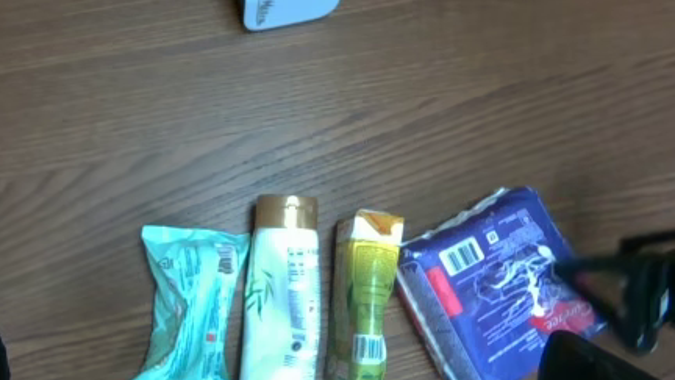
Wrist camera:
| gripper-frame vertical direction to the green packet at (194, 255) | down |
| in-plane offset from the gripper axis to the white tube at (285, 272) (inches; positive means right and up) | 0.6, -6.0 |
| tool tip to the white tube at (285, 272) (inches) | 11.1 |
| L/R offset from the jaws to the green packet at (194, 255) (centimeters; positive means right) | -5.3 |
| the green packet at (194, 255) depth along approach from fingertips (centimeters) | 24.9 |
